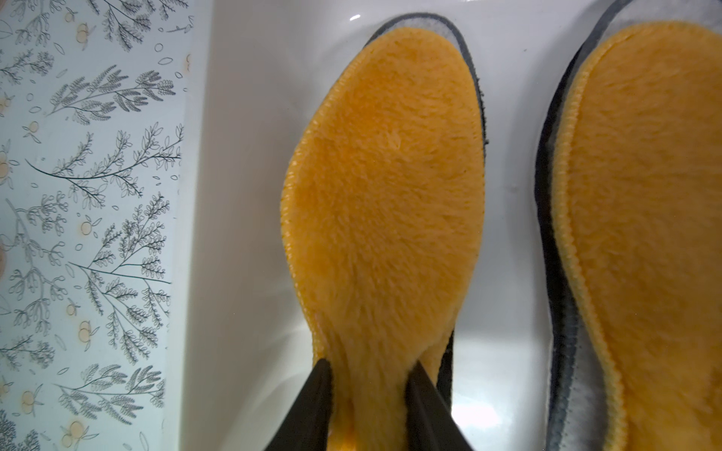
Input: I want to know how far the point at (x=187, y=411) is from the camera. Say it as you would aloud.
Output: Eight centimetres
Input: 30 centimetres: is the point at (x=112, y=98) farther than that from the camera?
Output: No
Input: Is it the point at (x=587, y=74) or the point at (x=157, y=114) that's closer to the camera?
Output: The point at (x=587, y=74)
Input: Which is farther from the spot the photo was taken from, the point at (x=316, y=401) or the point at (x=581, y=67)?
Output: The point at (x=581, y=67)
